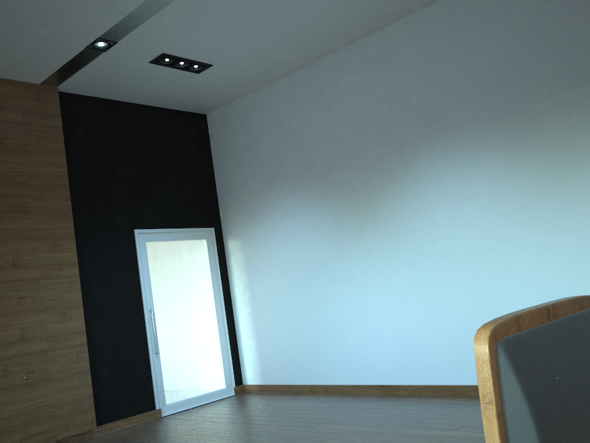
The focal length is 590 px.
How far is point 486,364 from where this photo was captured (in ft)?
2.31

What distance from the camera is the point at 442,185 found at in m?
5.67

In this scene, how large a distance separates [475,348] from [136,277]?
20.8 ft

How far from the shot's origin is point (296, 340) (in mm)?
6934

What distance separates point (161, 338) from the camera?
682 cm

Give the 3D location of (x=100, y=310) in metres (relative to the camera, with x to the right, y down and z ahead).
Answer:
(-2.10, 0.96, 6.30)

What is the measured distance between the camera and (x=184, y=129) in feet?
25.1

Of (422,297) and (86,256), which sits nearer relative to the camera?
(422,297)

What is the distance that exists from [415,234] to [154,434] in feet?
10.7

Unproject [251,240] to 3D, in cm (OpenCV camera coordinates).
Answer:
(-55, 24, 743)

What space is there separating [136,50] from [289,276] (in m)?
3.01

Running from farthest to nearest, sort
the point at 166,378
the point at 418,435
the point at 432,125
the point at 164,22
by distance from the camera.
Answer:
the point at 166,378 → the point at 432,125 → the point at 164,22 → the point at 418,435

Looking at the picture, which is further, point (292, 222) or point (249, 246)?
point (249, 246)

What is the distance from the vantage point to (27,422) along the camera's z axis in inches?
214

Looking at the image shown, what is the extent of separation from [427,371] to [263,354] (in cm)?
230

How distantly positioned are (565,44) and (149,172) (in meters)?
4.61

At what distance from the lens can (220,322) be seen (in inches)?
295

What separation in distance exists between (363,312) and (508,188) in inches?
78.7

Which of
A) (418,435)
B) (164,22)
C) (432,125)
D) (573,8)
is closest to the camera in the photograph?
(418,435)

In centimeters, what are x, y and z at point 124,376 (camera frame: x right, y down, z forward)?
(-186, 170, 636)

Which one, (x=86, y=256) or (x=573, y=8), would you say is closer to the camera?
(x=573, y=8)

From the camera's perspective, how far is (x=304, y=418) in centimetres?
551

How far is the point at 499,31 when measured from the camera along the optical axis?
17.4ft
